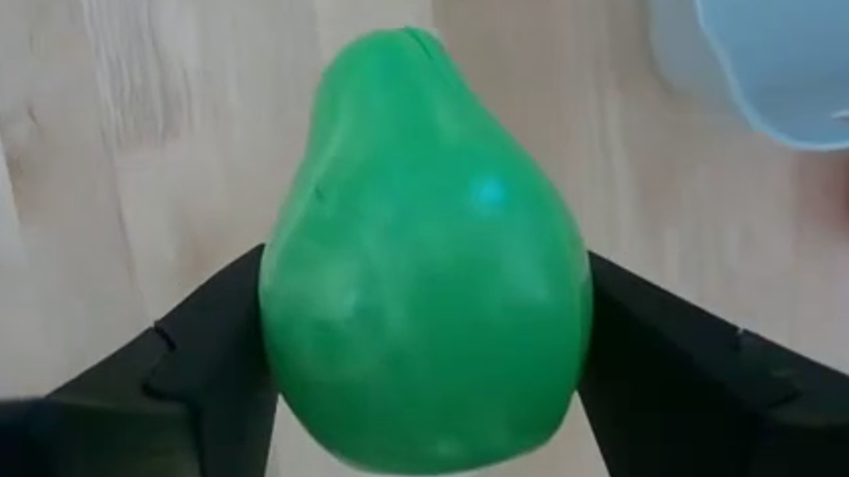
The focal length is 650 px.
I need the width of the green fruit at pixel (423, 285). 4.2 cm.
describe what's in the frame A black gripper holds a green pear-shaped object over a light wooden surface, with part of a pale blue container at the top right and a blurry bit of red at the right edge.
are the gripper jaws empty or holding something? holding something
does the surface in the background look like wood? yes, light wood
